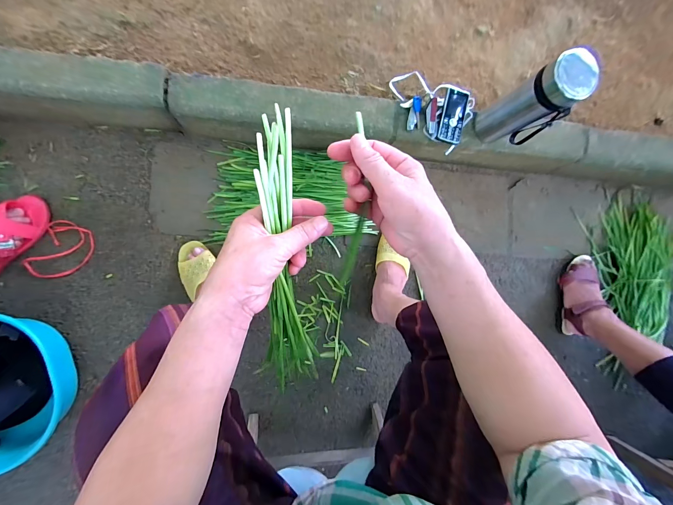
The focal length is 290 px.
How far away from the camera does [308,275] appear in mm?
774

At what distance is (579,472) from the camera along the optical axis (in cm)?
22.2

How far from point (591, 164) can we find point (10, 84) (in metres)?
1.383

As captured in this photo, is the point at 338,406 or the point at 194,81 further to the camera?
the point at 338,406

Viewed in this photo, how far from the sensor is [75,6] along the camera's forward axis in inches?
25.32

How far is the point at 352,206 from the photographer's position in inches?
12.07

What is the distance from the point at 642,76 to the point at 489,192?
619 mm

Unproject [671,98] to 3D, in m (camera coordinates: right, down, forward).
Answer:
(1.044, -0.480, 0.904)

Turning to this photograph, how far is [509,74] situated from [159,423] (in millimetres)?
1035

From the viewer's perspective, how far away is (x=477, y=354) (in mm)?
269

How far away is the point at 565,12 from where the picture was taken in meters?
0.860

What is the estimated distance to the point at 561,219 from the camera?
90.2 cm

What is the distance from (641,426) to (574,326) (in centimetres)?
41.9

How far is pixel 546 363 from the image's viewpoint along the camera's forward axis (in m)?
0.263

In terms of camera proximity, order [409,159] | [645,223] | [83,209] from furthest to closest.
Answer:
[645,223] → [83,209] → [409,159]

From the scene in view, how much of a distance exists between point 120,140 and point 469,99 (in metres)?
0.872

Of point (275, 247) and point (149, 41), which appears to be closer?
point (275, 247)

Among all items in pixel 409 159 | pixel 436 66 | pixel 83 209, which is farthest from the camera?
pixel 436 66

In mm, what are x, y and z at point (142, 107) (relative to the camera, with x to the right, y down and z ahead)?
(-419, -312, 627)

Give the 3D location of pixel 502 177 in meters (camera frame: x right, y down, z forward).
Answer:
(0.491, -0.223, 0.858)

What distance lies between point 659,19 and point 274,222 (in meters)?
1.448

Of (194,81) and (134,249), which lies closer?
(194,81)

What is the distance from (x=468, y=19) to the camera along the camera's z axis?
2.611 feet
